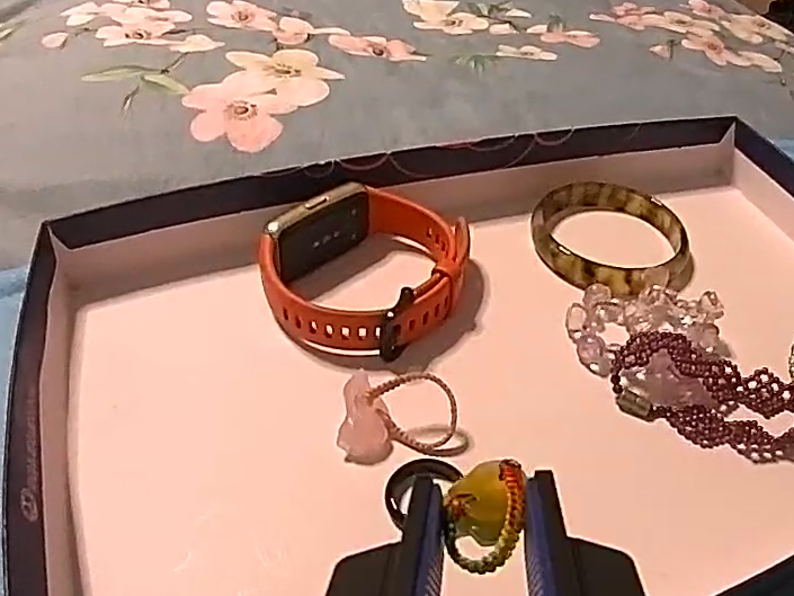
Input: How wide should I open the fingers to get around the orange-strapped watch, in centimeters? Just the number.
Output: 6.7
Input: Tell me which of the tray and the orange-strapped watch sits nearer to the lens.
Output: tray
